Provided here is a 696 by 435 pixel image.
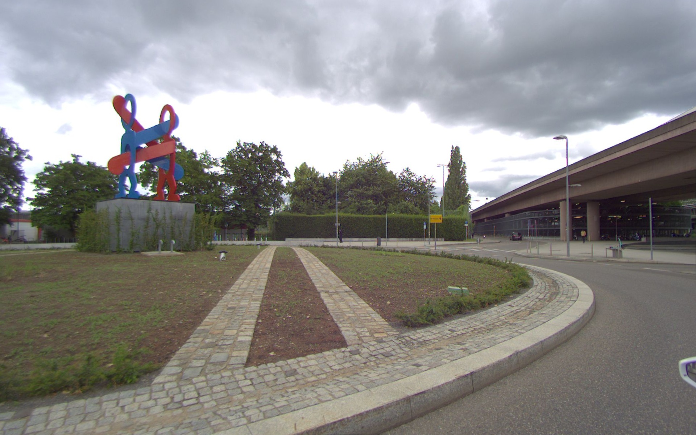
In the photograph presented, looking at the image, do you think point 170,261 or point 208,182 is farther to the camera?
point 208,182

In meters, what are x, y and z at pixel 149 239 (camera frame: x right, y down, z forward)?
(-9.03, 0.84, 16.05)

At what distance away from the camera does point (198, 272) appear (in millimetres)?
9480

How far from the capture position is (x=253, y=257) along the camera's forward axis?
46.8ft

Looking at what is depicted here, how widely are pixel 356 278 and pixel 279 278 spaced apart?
6.49ft

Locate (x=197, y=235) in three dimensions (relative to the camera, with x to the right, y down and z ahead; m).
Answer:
(-7.66, 0.71, 17.79)

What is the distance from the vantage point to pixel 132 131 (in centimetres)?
1676

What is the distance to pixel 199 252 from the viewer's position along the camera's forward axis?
15.3 meters

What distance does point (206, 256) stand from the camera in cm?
1417

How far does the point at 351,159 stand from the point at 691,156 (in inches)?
1803

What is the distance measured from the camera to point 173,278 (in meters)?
8.44

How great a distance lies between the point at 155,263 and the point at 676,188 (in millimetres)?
77536

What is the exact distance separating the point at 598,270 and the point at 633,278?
9.60 feet

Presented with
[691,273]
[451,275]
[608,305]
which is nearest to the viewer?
[608,305]

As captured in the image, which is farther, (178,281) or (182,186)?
(182,186)

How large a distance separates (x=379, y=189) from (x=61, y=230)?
48.7m

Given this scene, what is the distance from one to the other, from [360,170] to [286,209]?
14.9 meters

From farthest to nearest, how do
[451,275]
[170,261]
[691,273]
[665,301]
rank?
[691,273], [170,261], [451,275], [665,301]

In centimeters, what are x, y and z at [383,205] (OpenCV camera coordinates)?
(551, -232, 6025)

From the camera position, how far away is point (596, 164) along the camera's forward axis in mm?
50361

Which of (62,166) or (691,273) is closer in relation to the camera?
(691,273)

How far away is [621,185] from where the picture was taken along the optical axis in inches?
2116

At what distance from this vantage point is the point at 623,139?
41.5 meters
